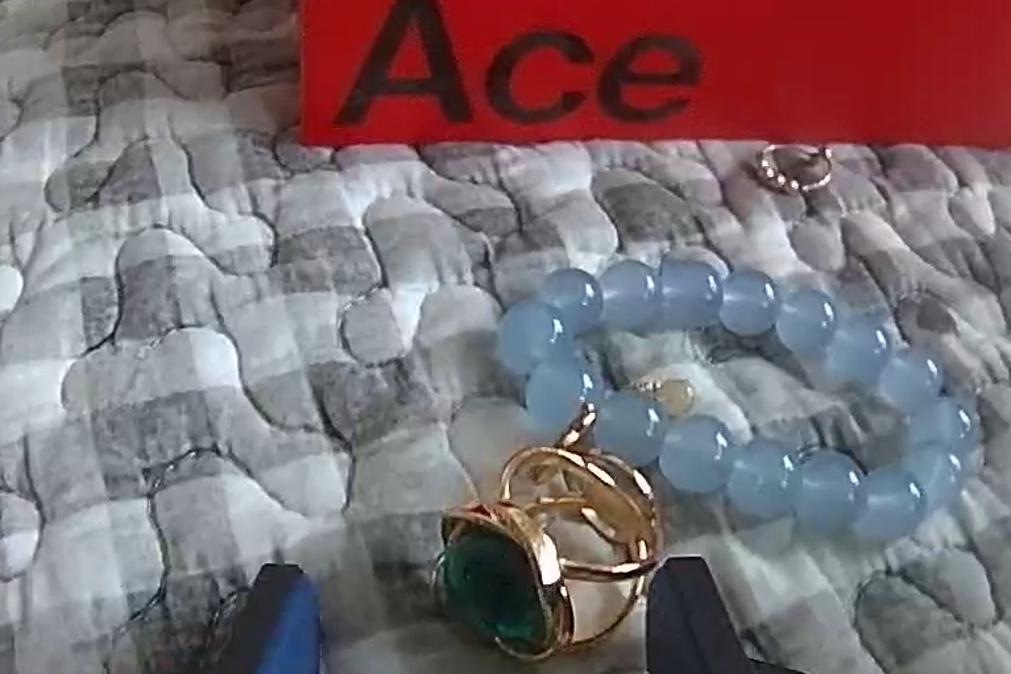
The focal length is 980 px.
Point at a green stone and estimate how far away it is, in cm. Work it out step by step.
Location: (487, 574)
Edges: (441, 555), (547, 614)
Span in pixels = sqrt((547 - 441)^2 + (614 - 555)^2) = 121 px
True span: about 1.5 cm
Distance from the camera = focal length * true span / span in pixels = 980 * 1.5 / 121 = 12.1 cm
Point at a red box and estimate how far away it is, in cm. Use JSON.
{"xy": [458, 8], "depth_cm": 16.8}
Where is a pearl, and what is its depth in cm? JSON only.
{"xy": [750, 294], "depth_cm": 17.0}
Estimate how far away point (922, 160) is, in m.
0.21
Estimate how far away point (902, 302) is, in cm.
18.2
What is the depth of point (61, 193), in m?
0.17
